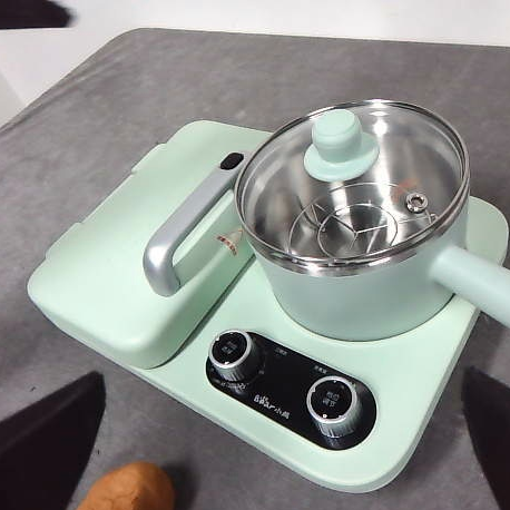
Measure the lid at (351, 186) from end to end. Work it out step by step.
Actual size ≈ 15.1 cm
Edges: (241, 218), (466, 153)
Size in the image = √((466 - 241)² + (218 - 153)²) = 234 px
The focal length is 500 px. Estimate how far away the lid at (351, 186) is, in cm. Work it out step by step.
Distance from the camera = focal length · actual size / size in the image = 500 · 15.1 / 234 = 32.3 cm
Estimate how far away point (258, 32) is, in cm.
84.9
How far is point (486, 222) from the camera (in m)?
0.400
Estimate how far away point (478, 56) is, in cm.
64.1
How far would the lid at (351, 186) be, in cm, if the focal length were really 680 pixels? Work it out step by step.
Distance from the camera = focal length · actual size / size in the image = 680 · 15.1 / 234 = 43.9 cm
